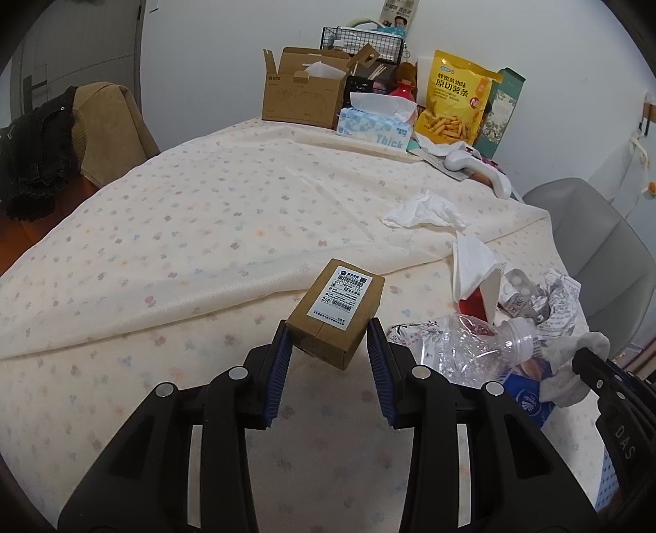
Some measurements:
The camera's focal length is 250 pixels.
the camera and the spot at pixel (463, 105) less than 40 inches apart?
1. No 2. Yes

2

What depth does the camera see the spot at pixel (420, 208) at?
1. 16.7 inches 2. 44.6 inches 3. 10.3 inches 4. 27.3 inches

3

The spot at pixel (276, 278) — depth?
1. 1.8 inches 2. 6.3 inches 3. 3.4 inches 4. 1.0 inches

2

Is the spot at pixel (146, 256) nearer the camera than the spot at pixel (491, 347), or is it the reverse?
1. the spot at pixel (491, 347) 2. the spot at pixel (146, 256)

1

